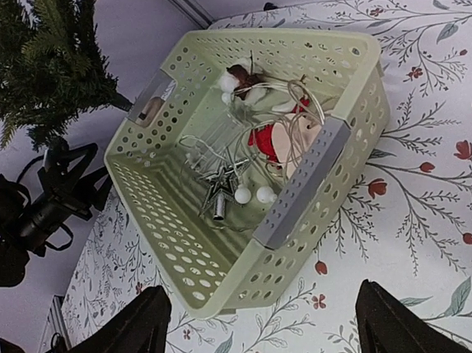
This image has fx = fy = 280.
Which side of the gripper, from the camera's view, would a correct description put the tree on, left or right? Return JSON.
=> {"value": "left"}
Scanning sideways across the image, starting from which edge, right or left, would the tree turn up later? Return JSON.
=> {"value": "right"}
